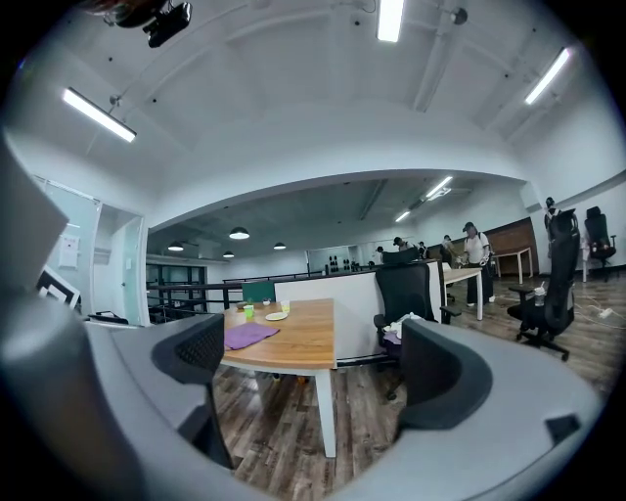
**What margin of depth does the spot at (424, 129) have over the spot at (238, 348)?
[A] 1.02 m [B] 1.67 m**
[A]

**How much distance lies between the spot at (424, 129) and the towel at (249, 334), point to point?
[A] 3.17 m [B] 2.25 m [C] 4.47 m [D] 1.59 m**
[A]

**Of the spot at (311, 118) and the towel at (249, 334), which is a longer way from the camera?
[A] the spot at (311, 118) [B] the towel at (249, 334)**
[A]

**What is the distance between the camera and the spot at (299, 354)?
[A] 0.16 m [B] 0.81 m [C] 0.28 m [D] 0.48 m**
[D]

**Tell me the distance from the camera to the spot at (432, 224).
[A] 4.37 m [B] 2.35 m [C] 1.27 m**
[A]

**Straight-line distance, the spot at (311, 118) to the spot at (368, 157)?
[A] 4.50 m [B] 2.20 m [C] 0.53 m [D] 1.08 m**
[D]

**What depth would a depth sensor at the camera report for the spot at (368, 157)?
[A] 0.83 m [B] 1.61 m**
[B]

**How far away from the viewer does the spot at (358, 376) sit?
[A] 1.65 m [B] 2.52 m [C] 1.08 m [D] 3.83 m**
[C]

